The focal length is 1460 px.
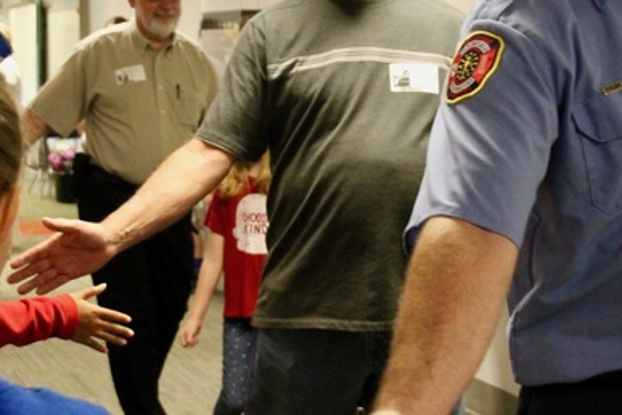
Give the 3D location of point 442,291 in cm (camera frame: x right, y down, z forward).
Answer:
(17, 11, 192)

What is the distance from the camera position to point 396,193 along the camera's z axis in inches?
126

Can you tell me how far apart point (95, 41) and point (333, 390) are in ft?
9.44

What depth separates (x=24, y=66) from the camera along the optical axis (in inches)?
724

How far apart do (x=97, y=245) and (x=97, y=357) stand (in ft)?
16.0

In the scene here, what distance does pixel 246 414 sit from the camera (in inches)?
130

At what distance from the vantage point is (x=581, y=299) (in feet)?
6.67

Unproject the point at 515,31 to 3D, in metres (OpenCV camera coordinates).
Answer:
(0.28, -0.24, 2.00)

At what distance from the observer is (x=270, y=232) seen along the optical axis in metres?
3.36

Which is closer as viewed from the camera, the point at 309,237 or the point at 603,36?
the point at 603,36

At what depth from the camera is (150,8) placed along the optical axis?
5758mm

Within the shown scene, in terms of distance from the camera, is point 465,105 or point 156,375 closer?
point 465,105

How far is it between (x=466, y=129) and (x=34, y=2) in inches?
677

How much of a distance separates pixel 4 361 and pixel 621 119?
5570mm

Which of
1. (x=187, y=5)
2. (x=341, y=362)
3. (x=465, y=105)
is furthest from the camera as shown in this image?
(x=187, y=5)

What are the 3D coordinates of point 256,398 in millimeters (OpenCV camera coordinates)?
(-121, 422, 3277)

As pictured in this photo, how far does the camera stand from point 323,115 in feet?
10.5

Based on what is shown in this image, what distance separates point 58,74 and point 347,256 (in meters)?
2.82

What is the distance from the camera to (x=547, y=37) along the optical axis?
2011mm

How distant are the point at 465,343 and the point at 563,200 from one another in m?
0.27

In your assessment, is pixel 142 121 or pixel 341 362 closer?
pixel 341 362

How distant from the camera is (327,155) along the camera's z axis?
3.21 metres

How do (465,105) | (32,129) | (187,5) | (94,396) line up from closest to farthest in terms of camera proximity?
(465,105) < (32,129) < (94,396) < (187,5)
